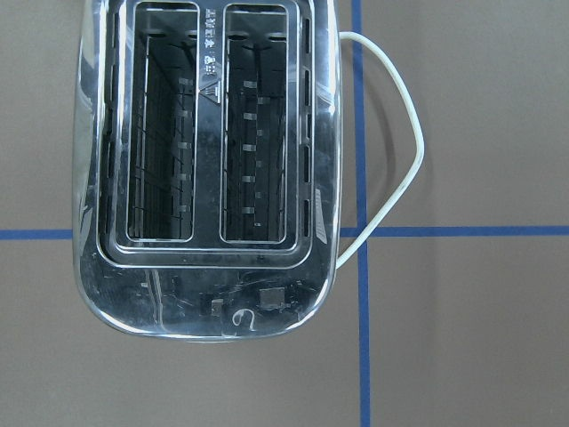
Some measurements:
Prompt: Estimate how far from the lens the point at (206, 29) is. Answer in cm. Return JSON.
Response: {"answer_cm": 24.4}

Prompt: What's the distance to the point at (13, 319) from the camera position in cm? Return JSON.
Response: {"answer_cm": 40.9}

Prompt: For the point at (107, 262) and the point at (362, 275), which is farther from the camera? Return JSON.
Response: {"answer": "point at (362, 275)"}

